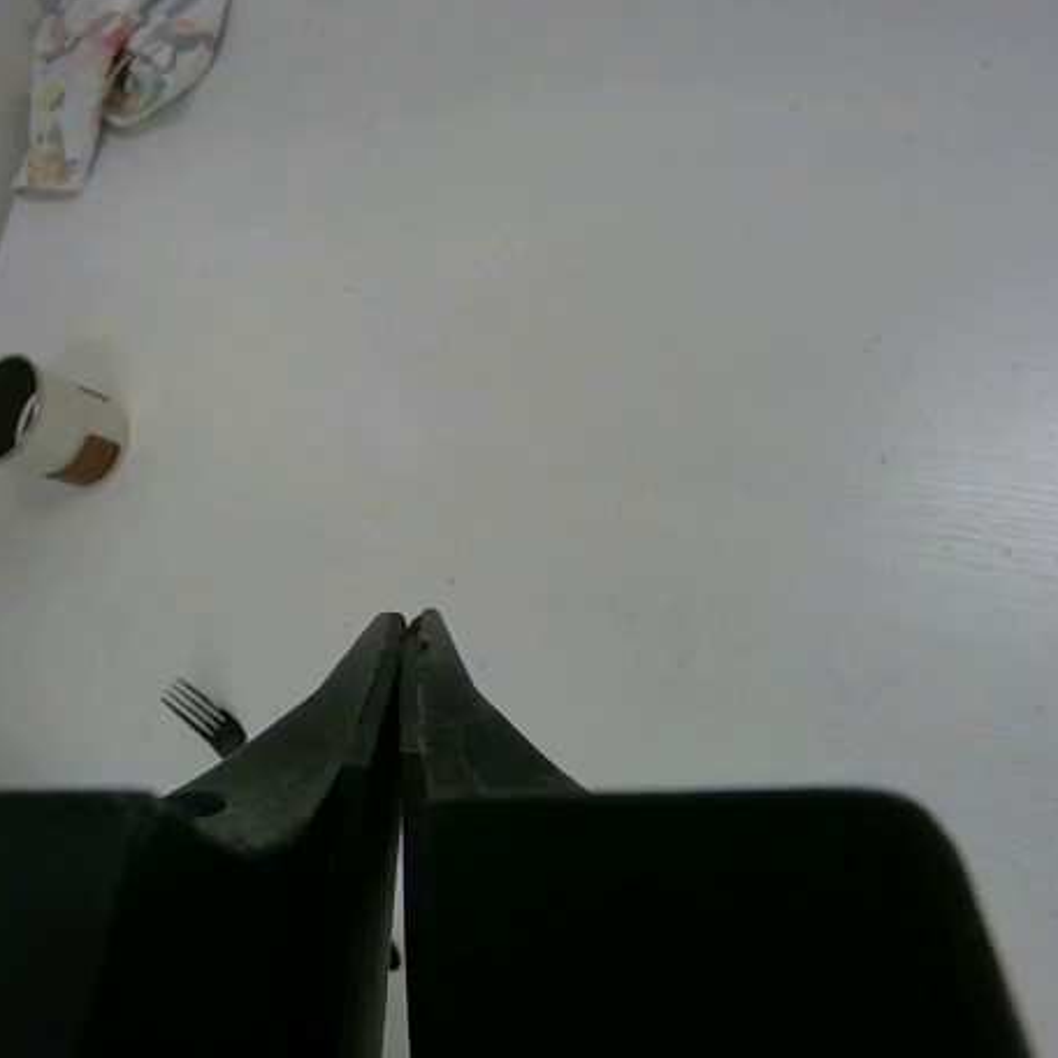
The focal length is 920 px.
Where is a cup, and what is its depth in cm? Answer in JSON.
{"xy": [35, 421], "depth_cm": 58.3}
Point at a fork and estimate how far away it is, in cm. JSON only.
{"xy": [186, 699], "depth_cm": 57.5}
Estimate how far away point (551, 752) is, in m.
0.454
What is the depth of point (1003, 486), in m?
0.384
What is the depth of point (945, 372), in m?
0.405
